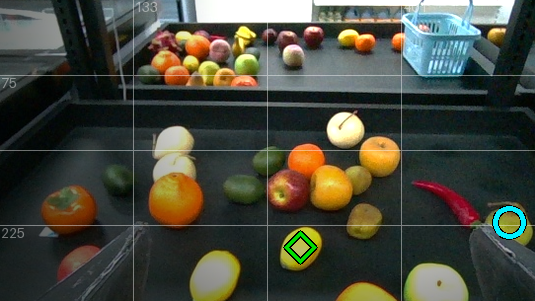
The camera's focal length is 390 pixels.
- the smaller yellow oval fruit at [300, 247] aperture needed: 5.8 centimetres
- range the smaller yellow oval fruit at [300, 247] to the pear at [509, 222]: 35.0 centimetres
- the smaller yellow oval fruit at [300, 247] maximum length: 8.3 centimetres
